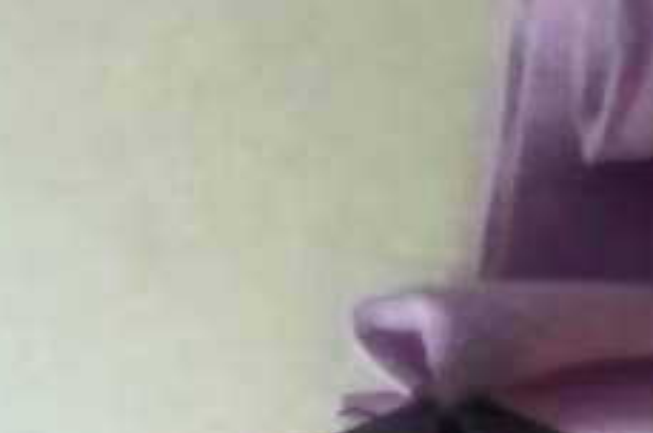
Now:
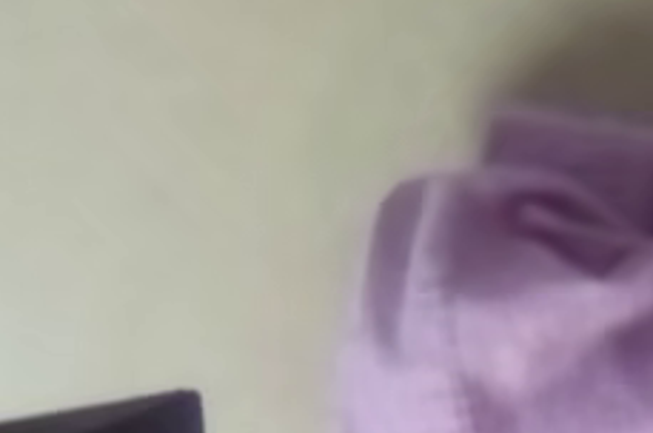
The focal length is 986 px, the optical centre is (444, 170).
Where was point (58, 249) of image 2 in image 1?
out of view
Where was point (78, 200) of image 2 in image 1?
out of view
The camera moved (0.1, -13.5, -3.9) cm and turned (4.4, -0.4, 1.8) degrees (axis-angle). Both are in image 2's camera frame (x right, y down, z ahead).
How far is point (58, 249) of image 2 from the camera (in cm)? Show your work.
Same point in image 1: out of view, so can't triangulate
Depth ≈ 18.8 cm
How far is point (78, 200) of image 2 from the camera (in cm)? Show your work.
Same point in image 1: out of view, so can't triangulate
Depth ≈ 18.8 cm
